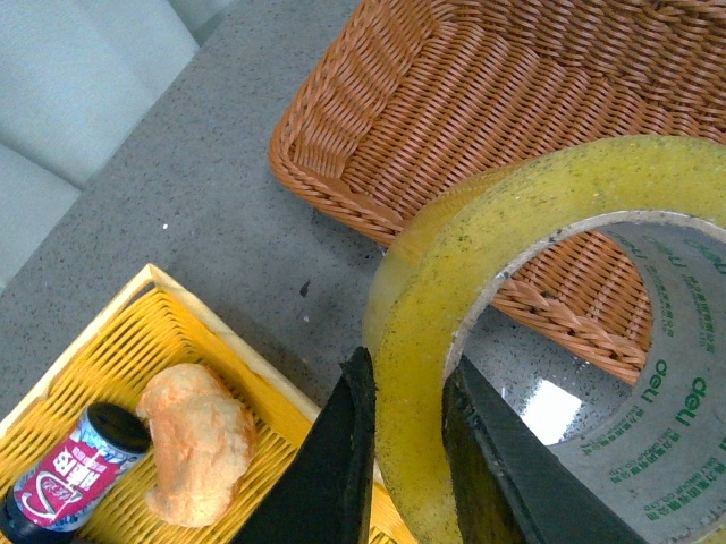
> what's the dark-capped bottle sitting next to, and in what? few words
Next to a bread-like item, in the yellow basket
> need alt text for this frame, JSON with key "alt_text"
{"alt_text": "Wrist camera view of a black gripper at a yellowish tape roll, with a brown woven basket and a yellow basket on a grey speckled surface"}
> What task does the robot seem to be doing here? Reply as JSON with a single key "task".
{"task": "moving a roll of tape between the baskets"}
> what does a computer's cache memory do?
It keeps frequently used data close to the processor so it can be accessed faster.
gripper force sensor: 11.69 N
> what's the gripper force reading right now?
11.69 N
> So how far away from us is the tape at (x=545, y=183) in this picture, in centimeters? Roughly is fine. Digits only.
9
